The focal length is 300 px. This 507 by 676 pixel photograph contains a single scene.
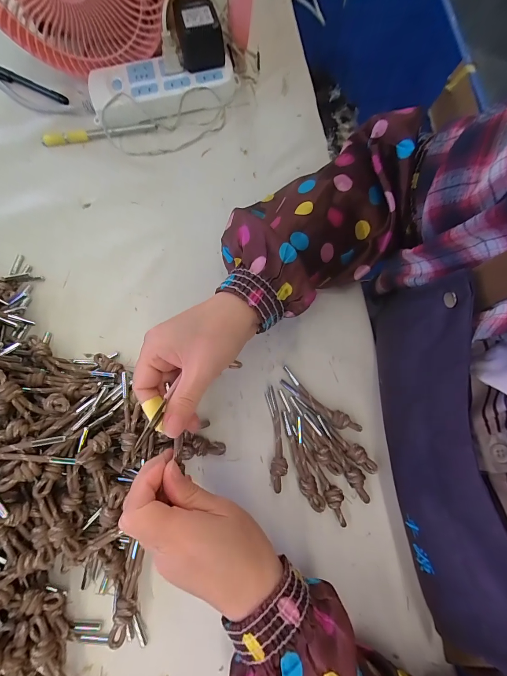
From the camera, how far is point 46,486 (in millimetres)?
246

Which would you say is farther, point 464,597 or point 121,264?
point 121,264

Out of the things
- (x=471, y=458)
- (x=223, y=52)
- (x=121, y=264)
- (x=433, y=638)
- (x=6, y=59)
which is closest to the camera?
(x=471, y=458)

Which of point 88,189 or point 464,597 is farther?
point 88,189

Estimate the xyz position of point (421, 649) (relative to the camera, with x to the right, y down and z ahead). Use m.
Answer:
(0.137, 0.254, 0.246)

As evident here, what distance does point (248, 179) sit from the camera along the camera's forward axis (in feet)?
1.244

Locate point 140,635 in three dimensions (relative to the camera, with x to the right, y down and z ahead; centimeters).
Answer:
(-9.3, 24.5, 24.8)

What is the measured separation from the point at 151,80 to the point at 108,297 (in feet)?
0.966

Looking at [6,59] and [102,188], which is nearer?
[102,188]

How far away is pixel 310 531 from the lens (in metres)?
0.271

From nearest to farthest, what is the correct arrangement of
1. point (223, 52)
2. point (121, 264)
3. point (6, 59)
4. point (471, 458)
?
point (471, 458) → point (121, 264) → point (223, 52) → point (6, 59)

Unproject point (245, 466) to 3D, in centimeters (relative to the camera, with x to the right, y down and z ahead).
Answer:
(-0.8, 12.2, 28.5)

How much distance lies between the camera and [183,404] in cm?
21.4

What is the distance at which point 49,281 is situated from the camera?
0.343m

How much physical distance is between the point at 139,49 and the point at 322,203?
0.363 metres

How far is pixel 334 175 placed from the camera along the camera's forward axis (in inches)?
10.69

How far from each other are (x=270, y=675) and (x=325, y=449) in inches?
5.86

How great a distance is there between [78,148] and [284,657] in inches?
21.64

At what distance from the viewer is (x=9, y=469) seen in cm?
23.7

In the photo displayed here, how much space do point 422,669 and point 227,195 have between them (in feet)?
1.622

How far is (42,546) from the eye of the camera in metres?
0.238

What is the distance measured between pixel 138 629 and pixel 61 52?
647 mm

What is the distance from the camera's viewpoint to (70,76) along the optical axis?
42.6 centimetres
